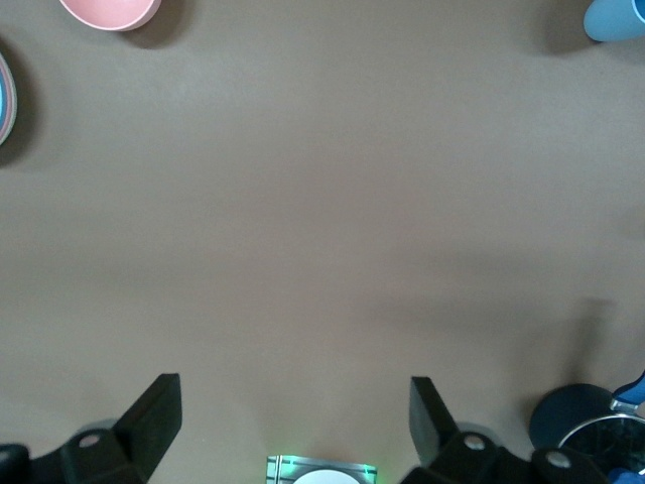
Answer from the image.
Compared with pixel (109, 462), pixel (311, 460) is farther from the lens by 59.1 centimetres.
Out of pixel (252, 366) and pixel (488, 168), the one further from the camera is pixel (252, 366).
From the lens, pixel (480, 185) is about 55.8 centimetres away.
The estimated depth of pixel (266, 209) from the camera is 57.6 centimetres.
By my estimate, pixel (110, 24) is 50.0 centimetres from the camera.
